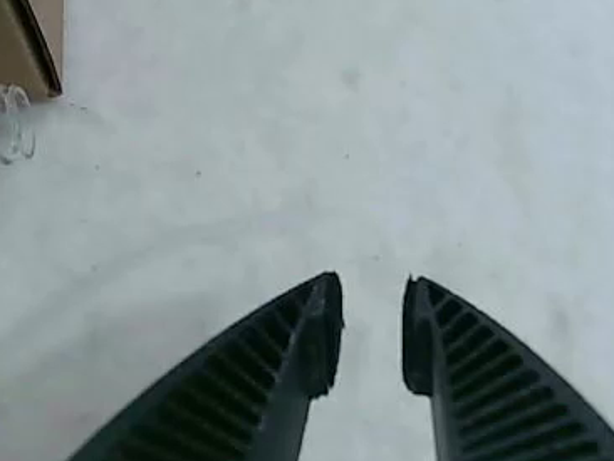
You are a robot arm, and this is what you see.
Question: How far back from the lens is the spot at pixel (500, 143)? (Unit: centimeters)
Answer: 26.4 centimeters

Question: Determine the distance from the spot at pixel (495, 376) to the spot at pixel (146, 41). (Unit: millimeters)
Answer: 205 millimeters

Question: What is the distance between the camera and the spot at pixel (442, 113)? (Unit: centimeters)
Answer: 26.7 centimeters

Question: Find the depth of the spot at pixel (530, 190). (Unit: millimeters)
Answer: 258 millimeters

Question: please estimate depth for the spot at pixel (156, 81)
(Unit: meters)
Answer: 0.264 meters

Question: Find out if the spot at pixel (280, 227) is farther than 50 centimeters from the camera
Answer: no

